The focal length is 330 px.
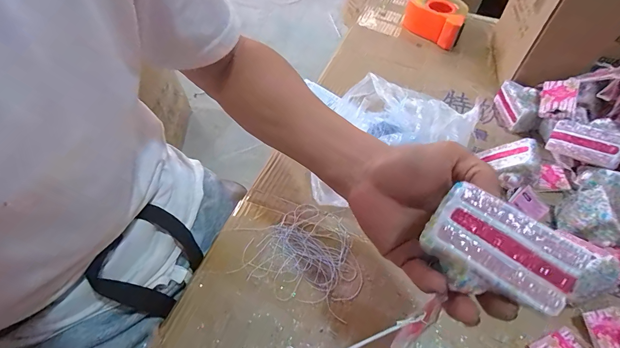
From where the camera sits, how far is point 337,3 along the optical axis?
205.9 centimetres

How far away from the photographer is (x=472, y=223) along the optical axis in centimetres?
22.0

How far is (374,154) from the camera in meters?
0.294

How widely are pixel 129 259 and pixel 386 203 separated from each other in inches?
10.75

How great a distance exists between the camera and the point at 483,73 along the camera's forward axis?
2.300ft

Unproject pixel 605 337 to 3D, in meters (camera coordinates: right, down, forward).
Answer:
(0.332, 0.184, 0.373)

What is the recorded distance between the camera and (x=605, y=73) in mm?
492

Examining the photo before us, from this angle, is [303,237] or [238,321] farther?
[303,237]

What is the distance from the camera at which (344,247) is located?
0.443 meters

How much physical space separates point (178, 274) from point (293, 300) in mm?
142

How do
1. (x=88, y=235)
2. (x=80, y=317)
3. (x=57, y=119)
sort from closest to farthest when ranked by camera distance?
(x=57, y=119) → (x=88, y=235) → (x=80, y=317)

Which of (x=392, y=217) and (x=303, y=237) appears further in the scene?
(x=303, y=237)

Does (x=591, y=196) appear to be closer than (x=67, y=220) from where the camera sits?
No

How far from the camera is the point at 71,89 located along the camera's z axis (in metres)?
0.210

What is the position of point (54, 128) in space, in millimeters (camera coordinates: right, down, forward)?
(-160, -29, 209)

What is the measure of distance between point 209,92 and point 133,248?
20.0 centimetres

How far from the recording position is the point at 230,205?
508 mm

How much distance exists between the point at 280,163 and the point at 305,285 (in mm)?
195

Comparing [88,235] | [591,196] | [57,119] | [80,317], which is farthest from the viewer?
[591,196]

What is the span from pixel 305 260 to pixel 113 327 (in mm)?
223

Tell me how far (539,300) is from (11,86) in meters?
0.328

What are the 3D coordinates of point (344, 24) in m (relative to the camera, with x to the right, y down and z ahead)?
(0.209, -0.913, 2.027)

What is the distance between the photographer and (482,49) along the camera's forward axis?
734mm
